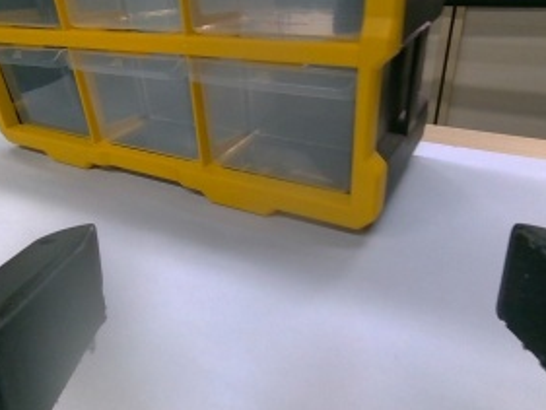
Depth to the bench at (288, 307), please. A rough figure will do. 0.23 m from the camera.
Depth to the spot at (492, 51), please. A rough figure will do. 1.08 m from the camera.
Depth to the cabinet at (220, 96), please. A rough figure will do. 0.29 m from the camera.
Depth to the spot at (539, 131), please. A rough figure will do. 1.11 m from the camera.
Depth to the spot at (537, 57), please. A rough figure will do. 1.04 m from the camera.
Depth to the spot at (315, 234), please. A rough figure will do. 0.29 m from the camera.
